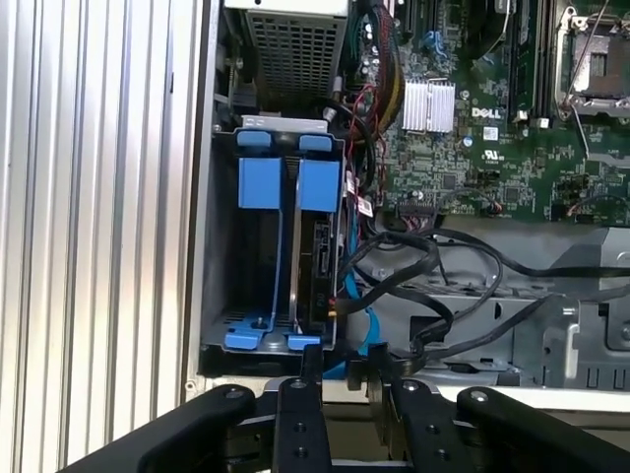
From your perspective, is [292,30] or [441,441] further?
[292,30]

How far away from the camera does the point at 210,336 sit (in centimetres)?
20.4

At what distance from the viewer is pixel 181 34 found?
1.159ft

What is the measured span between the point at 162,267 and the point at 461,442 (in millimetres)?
316

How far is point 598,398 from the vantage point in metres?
0.195

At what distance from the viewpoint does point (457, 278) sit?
0.355 m

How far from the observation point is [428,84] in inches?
13.24

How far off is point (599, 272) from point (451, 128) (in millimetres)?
159

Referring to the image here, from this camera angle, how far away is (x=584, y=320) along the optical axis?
26.7 centimetres

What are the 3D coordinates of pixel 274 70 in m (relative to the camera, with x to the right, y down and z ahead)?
(-0.027, -0.115, 0.260)

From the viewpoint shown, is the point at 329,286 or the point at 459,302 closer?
the point at 329,286

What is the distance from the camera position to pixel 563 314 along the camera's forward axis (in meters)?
0.211

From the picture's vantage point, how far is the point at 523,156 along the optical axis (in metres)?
0.347

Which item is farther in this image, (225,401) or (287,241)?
(287,241)

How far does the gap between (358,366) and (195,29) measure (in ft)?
1.115

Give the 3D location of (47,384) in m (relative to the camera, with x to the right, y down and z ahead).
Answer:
(-0.236, 0.127, 0.341)

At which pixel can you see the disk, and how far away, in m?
(319,259), 0.208 m

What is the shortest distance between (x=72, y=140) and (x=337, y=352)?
30.5 cm
